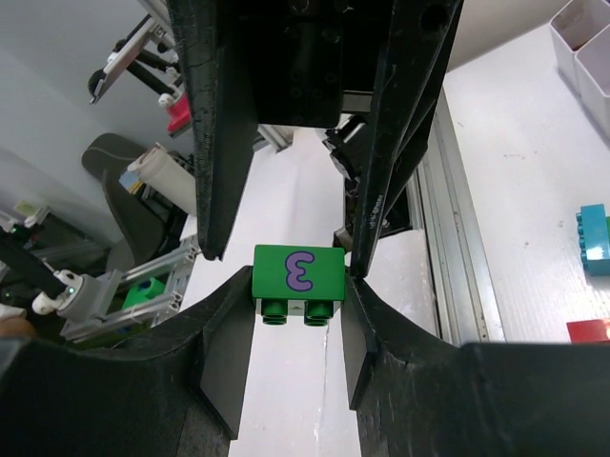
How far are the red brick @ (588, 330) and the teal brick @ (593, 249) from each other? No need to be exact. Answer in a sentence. Measured in 3D, the distance from the red brick @ (588, 330) to the teal brick @ (593, 249) is 80 mm.
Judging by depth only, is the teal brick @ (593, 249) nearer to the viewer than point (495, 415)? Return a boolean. False
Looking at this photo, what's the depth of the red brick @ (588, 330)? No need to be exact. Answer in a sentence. The depth of the red brick @ (588, 330) is 311 mm.
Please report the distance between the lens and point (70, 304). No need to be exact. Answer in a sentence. From the look of it, point (70, 304) is 854 mm from the camera.
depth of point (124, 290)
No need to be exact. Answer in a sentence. Relative to the camera, point (124, 290) sits at a depth of 940 mm.
